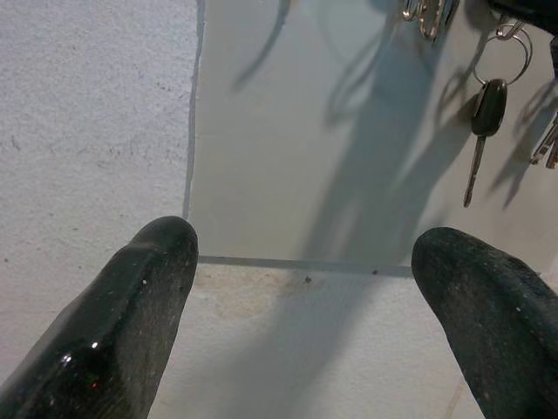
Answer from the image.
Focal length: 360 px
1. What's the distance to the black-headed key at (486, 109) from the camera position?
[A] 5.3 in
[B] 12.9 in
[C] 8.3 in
[C]
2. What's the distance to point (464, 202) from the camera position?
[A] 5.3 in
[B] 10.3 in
[B]
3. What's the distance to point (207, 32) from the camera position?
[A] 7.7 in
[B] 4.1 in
[A]
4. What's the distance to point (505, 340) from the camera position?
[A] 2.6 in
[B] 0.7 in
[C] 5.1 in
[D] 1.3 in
[A]
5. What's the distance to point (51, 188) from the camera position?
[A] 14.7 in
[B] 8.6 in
[B]
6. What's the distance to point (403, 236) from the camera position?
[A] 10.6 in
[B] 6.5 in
[A]
